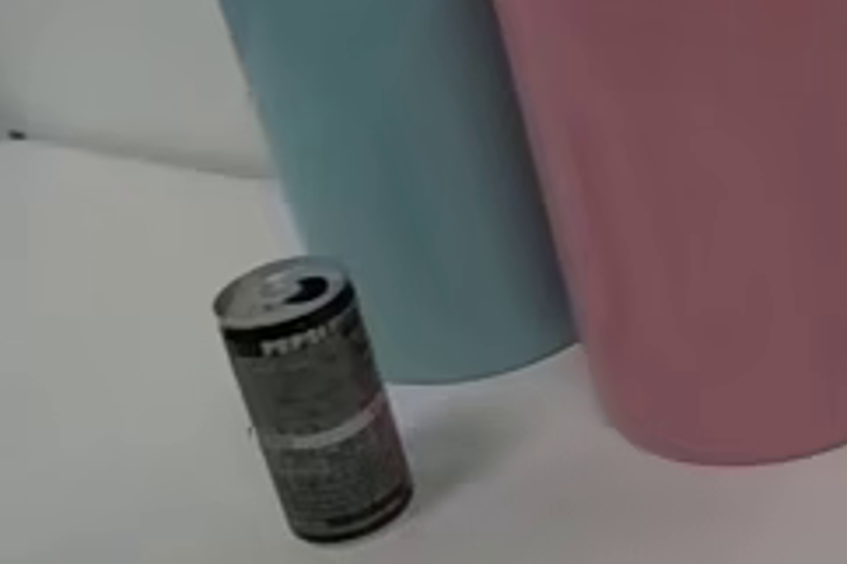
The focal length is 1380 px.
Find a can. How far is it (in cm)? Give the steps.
Pixel: (313, 404)
Edge pixels: (270, 263), (361, 535)
Span in pixels = sqrt((361 - 270)**2 + (535 - 263)**2) = 287 px
Physical span ~ 11.2 cm
Depth = focal length * physical span / span in pixels = 1380 * 11.2 / 287 = 53.9 cm
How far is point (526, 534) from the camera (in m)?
0.523
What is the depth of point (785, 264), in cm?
49.8
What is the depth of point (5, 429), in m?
0.677
